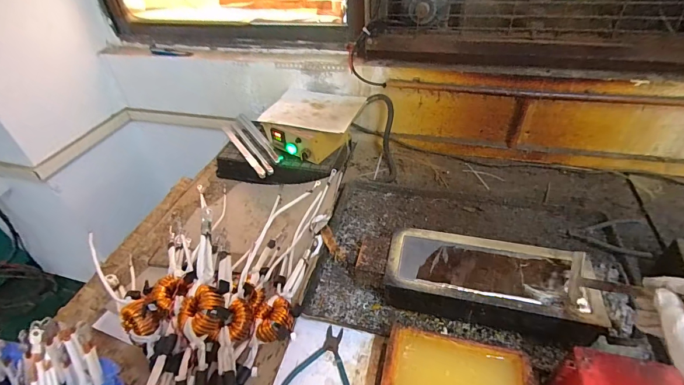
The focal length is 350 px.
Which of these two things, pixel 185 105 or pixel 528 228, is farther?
pixel 185 105

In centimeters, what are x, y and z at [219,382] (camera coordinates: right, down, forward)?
(-19.2, 29.9, 54.4)

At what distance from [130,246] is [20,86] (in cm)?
67.0

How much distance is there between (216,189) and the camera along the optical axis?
98.4 centimetres

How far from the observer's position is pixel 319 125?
927 millimetres

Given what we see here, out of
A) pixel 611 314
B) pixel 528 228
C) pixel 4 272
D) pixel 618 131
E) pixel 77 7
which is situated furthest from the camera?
pixel 4 272

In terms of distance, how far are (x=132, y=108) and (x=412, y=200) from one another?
46.25 inches

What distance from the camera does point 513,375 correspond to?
491 millimetres

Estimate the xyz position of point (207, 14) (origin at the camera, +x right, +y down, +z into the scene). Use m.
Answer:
(-0.428, -0.565, 1.101)

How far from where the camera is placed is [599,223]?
30.32 inches

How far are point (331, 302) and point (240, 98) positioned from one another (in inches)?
31.23

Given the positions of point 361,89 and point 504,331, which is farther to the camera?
point 361,89

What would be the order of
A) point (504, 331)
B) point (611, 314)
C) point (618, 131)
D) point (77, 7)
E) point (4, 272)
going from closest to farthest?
point (611, 314) < point (504, 331) < point (618, 131) < point (77, 7) < point (4, 272)

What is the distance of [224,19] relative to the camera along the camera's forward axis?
1091mm

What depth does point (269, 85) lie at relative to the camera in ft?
3.62

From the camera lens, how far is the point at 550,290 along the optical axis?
56.3cm

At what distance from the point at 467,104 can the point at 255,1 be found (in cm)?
69.0

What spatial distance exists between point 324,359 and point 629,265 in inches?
24.46

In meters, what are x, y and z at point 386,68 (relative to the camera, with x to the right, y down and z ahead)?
(0.123, -0.342, 0.955)

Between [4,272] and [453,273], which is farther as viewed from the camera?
[4,272]

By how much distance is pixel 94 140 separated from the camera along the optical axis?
47.06 inches

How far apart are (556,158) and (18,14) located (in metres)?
1.62

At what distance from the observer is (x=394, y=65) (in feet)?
3.15
